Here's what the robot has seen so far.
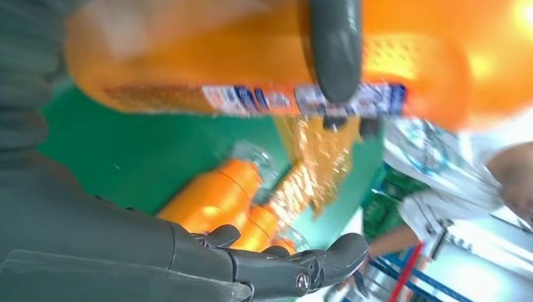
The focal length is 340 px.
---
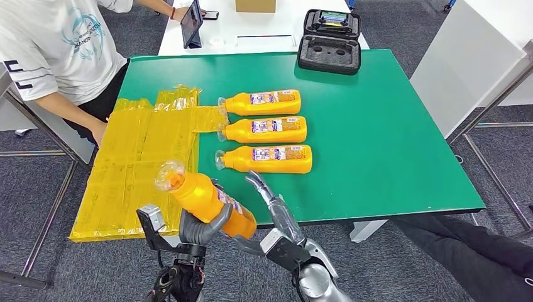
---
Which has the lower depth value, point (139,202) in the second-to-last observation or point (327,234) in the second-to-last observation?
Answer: Point (139,202) in the second-to-last observation is in front.
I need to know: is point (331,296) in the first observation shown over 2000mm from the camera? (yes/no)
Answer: No
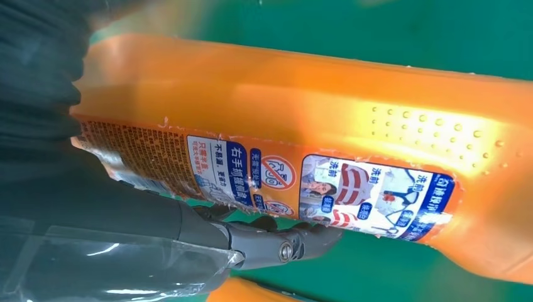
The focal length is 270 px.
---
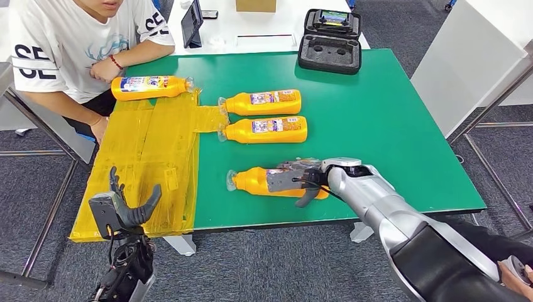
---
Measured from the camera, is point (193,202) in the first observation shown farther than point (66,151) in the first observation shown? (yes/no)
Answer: Yes
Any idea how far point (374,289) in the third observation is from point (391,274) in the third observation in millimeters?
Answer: 20mm
